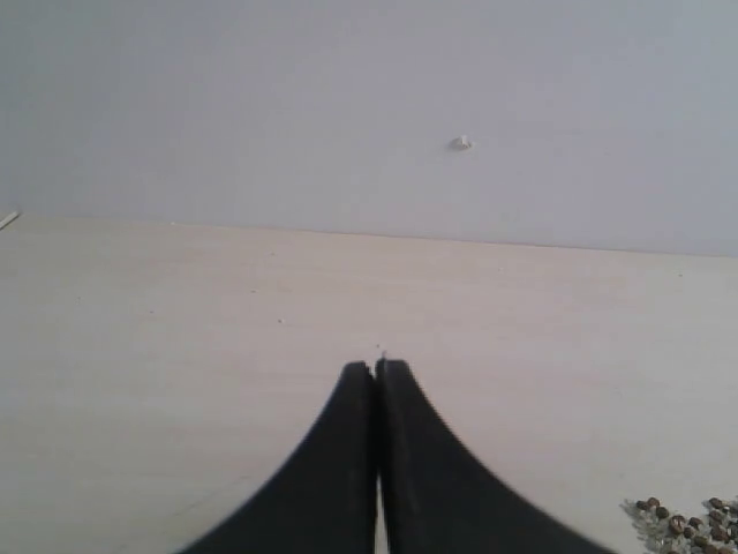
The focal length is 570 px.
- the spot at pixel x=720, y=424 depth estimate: 443 millimeters
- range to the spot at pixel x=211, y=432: 398 millimeters
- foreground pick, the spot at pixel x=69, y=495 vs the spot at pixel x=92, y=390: the spot at pixel x=69, y=495
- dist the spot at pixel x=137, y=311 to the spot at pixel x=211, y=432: 176 millimeters
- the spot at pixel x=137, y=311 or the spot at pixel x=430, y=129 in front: the spot at pixel x=137, y=311
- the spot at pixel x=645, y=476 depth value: 391 millimeters
